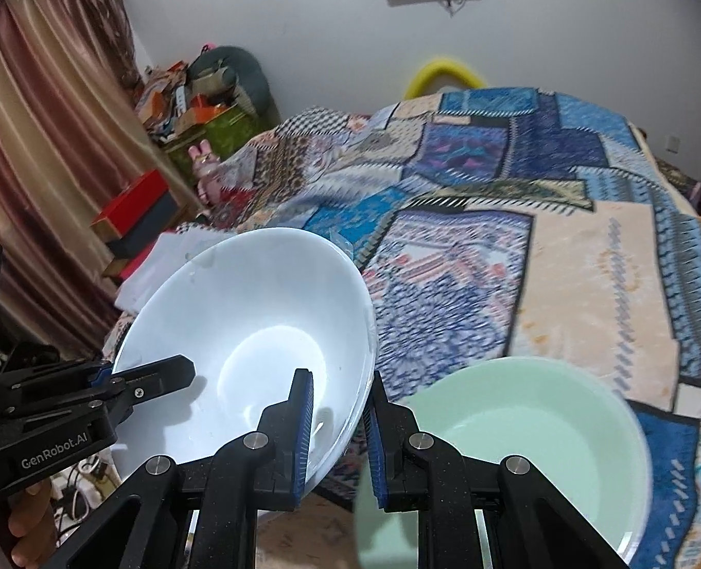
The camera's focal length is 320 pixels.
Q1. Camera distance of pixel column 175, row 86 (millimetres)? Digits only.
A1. 1273

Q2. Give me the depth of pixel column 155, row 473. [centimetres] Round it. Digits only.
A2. 6

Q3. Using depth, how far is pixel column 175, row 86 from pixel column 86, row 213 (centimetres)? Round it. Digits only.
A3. 81

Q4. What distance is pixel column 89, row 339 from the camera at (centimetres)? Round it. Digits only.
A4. 120

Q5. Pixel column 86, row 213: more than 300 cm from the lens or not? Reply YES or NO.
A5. NO.

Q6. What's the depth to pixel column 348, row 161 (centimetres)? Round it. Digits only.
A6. 65

